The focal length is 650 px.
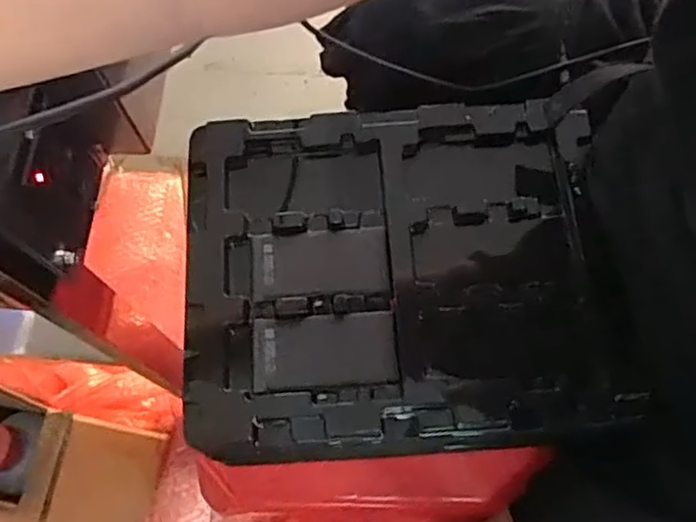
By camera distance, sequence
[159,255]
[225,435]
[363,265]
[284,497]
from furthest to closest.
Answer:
1. [159,255]
2. [284,497]
3. [363,265]
4. [225,435]

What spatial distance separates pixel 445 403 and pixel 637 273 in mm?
158

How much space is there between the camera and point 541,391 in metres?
0.382

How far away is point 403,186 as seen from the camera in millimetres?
443

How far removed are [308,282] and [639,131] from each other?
0.240 m

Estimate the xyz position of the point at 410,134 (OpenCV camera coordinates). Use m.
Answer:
(0.043, -0.087, 0.452)

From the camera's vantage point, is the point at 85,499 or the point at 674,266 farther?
the point at 85,499

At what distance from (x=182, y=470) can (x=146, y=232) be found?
387 mm

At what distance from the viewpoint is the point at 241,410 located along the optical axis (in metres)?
0.378

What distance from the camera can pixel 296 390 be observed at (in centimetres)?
38.3

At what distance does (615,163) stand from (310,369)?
0.243m

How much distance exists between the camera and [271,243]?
425 millimetres

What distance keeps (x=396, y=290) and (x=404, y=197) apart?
0.222 ft

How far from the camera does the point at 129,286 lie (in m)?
1.020

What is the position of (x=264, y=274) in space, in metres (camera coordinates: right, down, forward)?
(-0.053, 0.008, 0.416)

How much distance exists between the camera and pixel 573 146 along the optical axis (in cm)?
44.1

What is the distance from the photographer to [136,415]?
0.900m

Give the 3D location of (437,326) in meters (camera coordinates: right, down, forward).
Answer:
(0.055, 0.040, 0.400)

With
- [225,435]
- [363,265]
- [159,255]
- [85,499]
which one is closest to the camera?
[225,435]

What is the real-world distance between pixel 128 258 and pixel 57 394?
0.252 metres

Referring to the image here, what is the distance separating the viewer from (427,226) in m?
0.428

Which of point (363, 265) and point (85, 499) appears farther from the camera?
point (85, 499)

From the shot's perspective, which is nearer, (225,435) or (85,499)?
(225,435)
